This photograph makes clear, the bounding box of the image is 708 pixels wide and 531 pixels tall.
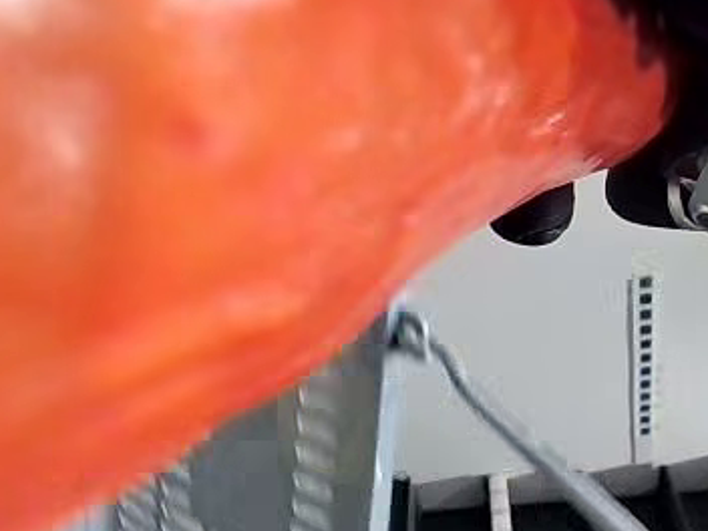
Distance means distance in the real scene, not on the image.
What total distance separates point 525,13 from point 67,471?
0.080m

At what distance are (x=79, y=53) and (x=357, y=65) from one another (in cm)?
2.8

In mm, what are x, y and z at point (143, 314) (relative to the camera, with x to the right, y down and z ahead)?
(-21, 5, 67)

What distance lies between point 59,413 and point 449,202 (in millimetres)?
56

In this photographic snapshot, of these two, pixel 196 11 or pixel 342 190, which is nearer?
pixel 196 11

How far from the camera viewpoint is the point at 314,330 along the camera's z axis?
0.088 m

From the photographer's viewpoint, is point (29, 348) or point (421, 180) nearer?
point (29, 348)

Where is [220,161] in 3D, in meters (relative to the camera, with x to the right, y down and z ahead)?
(-0.013, -0.010, 0.063)

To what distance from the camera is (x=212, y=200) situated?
2.54 inches

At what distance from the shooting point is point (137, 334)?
0.224 ft

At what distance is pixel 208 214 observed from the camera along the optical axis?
6.5 centimetres

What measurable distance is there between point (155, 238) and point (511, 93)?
0.178 feet

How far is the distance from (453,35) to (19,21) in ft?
0.153

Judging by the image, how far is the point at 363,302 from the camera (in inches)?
3.70

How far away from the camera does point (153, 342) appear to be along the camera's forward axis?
70 millimetres

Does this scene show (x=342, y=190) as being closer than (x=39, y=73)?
No

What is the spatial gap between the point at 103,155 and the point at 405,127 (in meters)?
0.035

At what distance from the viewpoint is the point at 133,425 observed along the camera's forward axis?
0.076 metres

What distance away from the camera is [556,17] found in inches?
3.36

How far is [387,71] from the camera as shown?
71mm

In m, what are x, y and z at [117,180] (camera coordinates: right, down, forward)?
(-0.021, -0.008, 0.059)
